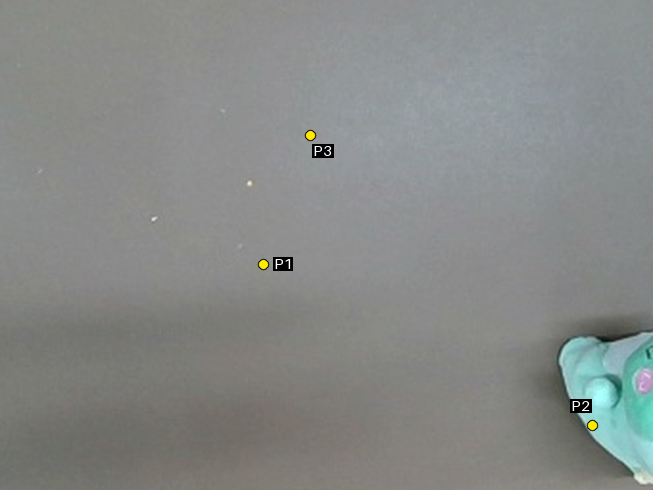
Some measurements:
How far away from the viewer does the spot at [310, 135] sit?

60.7 cm

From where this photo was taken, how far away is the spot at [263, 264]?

61.4 cm

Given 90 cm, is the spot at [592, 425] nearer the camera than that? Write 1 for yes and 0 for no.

1

